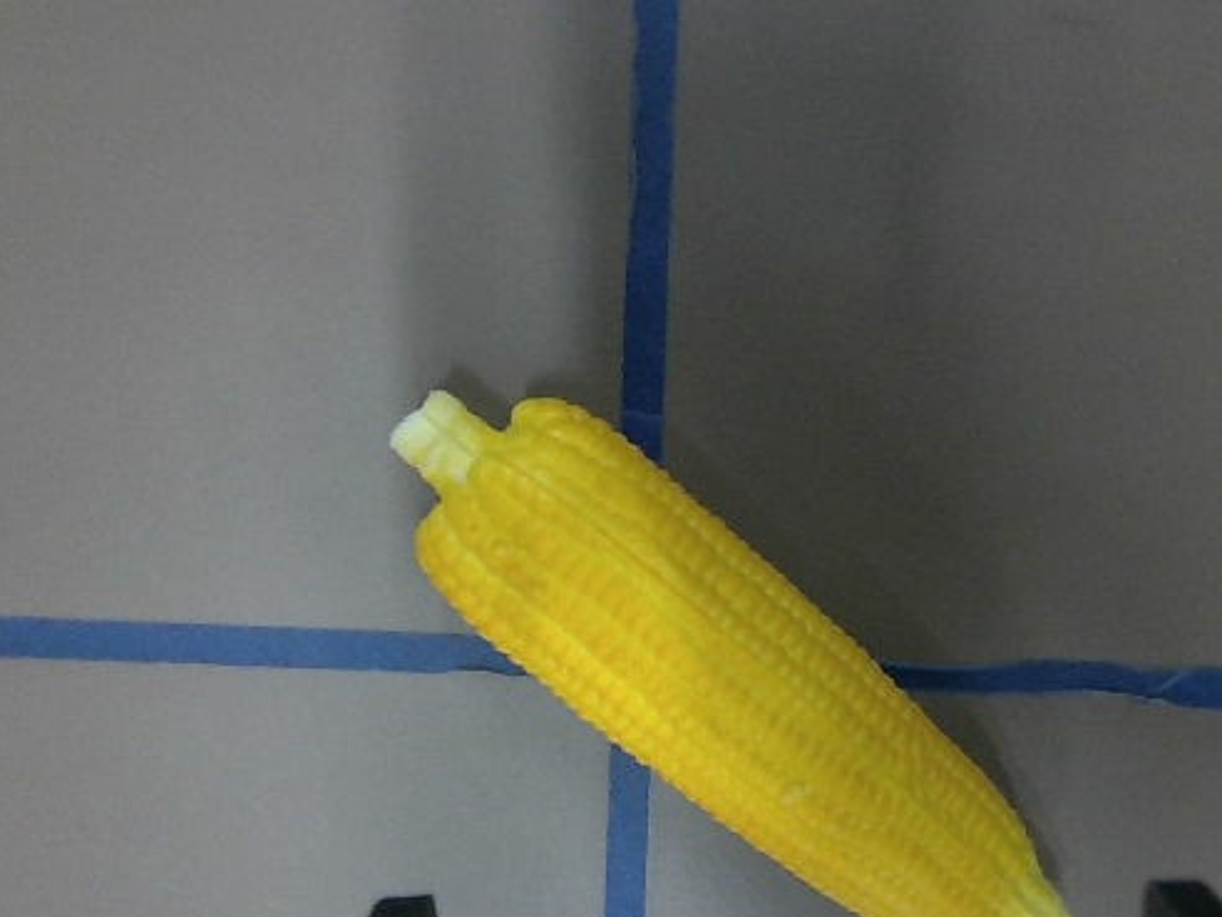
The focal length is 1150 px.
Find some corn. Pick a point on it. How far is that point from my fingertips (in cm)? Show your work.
Where the fingertips would meet: pixel (781, 915), depth ≈ 16.0 cm
Corn: pixel (562, 540), depth ≈ 23.3 cm
Ahead = object depth - fingertip depth = 23.3 - 16.0 = 7.3 cm
Right of the fingertips ≈ -3.9 cm
Down from the fingertips ≈ -5.0 cm
Total distance = √(ahead² + right² + down²) = √(7.3² + (-3.9)² + (-5.0)²) = 9.7 cm
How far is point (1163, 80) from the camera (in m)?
0.270
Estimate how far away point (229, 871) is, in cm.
28.5
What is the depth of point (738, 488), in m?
0.278
